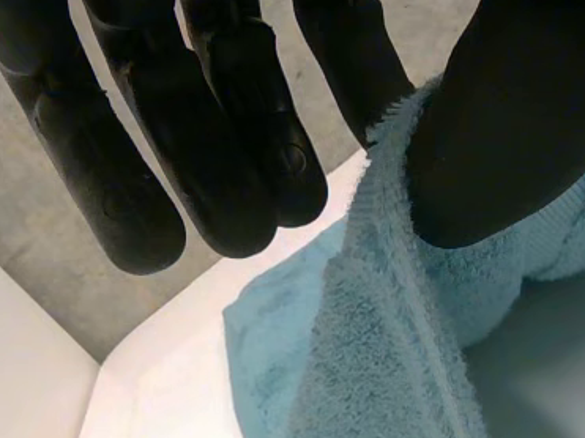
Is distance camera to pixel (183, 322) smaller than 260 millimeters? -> No.
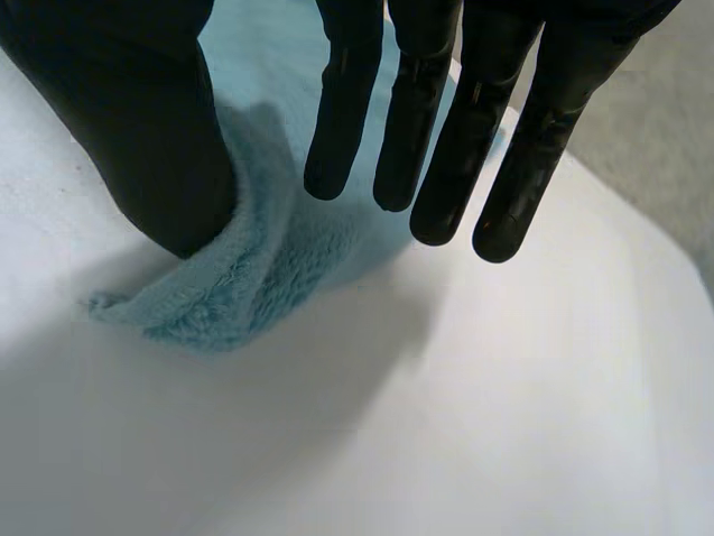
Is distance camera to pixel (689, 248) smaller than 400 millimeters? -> No.
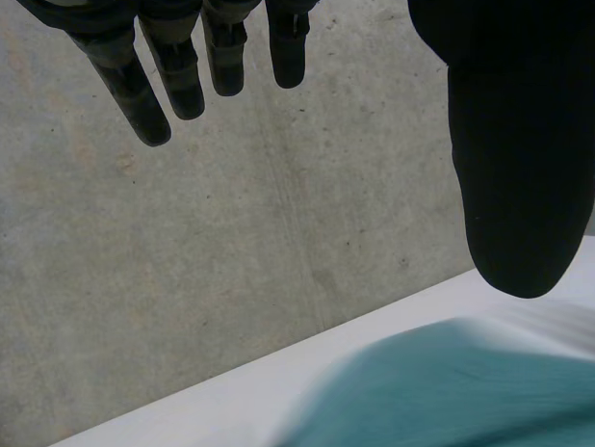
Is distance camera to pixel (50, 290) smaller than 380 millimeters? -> No.
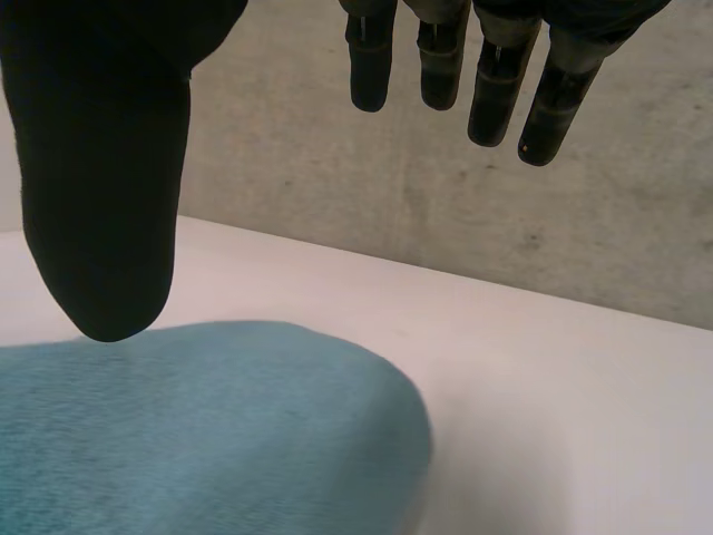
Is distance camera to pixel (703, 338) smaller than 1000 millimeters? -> Yes.
